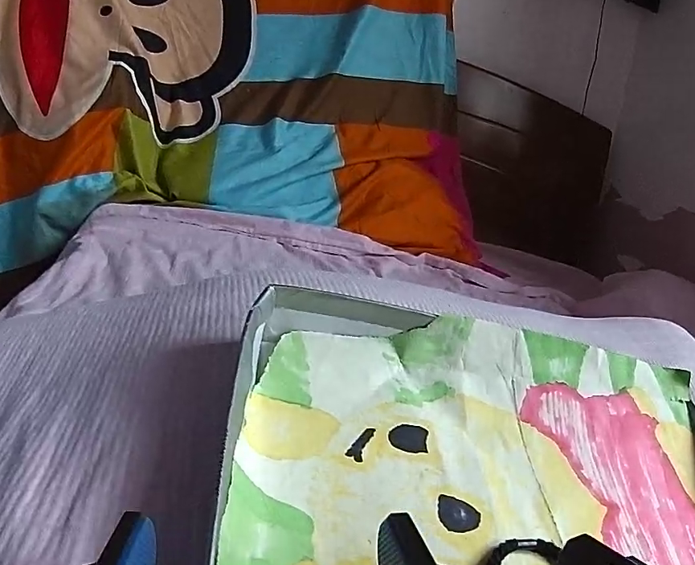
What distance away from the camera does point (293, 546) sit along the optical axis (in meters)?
0.16

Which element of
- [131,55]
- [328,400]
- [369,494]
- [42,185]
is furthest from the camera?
[131,55]

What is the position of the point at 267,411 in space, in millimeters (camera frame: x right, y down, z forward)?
(-35, 57, 213)

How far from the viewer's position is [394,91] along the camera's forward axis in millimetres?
1228

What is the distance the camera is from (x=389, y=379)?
0.866ft

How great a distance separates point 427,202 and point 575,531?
965 mm

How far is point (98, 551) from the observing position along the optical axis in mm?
128

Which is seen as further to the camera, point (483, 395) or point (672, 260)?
point (672, 260)

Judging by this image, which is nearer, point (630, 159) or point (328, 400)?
point (328, 400)

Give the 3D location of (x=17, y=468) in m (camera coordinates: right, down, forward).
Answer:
(-0.133, 0.070, 0.157)

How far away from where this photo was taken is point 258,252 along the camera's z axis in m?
0.88

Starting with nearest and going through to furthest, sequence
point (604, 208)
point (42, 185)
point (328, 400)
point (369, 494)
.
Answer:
point (369, 494)
point (328, 400)
point (42, 185)
point (604, 208)

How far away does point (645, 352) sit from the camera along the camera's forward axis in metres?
0.40

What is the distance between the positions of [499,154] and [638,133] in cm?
55.4

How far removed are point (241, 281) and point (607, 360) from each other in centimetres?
26.7

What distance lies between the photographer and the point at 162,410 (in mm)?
206

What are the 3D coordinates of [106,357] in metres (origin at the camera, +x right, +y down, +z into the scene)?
(-0.133, 0.038, 0.249)

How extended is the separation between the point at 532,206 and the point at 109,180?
1.26 m

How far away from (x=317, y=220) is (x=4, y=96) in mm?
735

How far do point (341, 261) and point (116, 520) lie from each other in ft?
2.69

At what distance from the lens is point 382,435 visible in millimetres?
229

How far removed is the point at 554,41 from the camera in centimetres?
142.4
